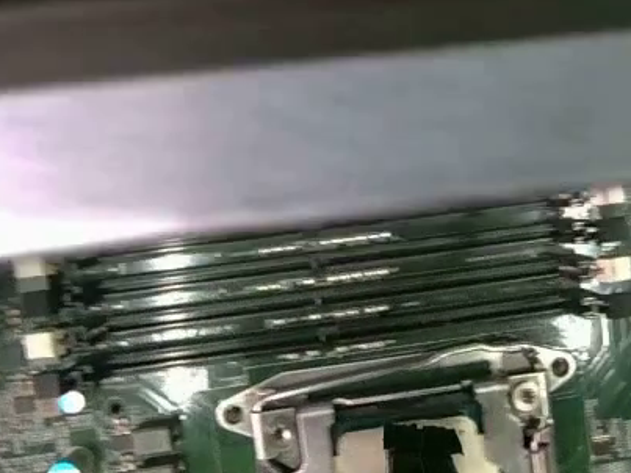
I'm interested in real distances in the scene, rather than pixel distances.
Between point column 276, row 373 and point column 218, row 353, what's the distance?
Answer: 1.7 cm
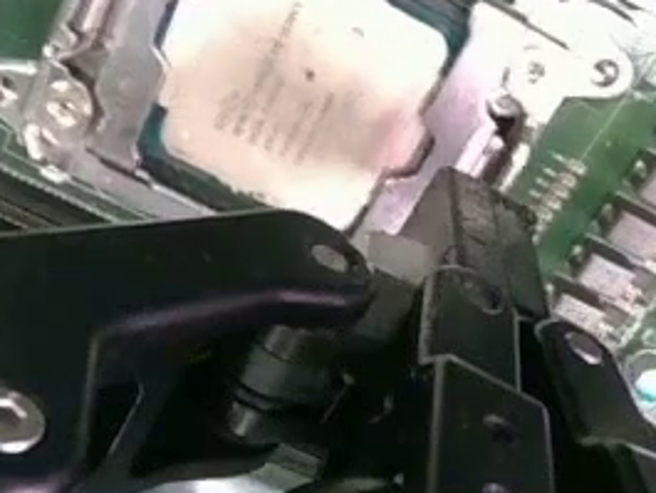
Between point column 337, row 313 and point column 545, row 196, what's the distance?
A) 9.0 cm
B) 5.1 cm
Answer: A)
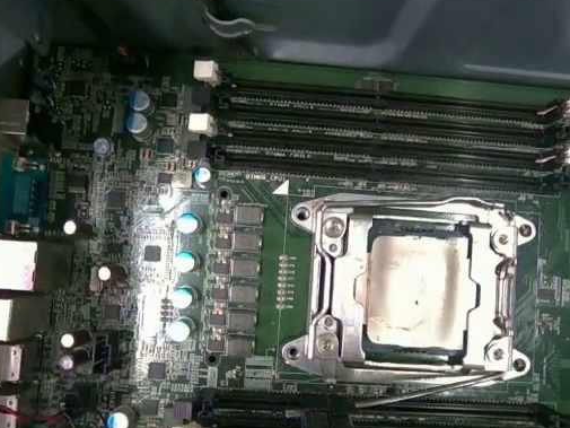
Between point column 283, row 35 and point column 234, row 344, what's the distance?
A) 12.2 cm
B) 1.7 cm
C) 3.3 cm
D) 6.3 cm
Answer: A)
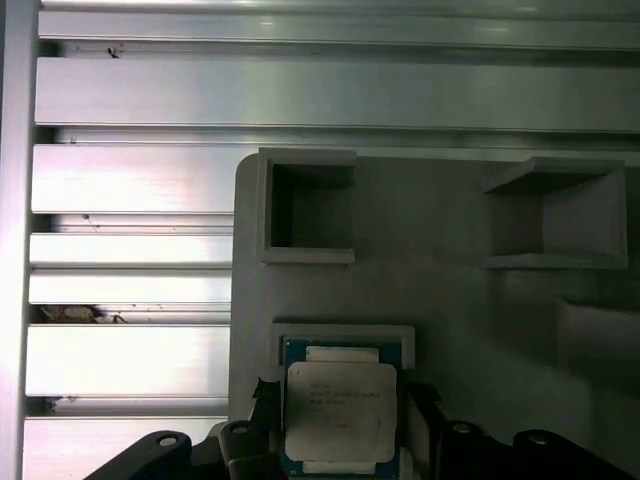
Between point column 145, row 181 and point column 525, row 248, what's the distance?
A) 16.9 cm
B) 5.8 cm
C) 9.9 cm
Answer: A)
